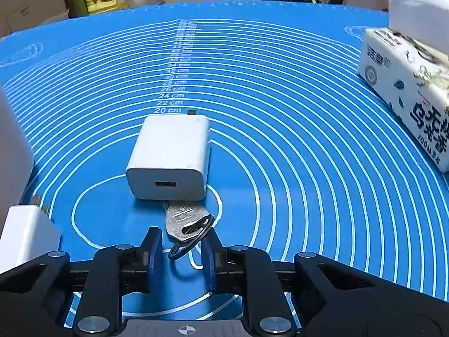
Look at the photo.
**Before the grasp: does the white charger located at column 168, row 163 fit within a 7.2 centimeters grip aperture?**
Yes.

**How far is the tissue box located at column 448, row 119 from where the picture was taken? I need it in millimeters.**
Roughly 152 millimeters.

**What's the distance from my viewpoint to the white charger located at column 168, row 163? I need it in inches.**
Roughly 6.8 inches.

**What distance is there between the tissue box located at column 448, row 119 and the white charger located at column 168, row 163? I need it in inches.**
Roughly 7.6 inches.

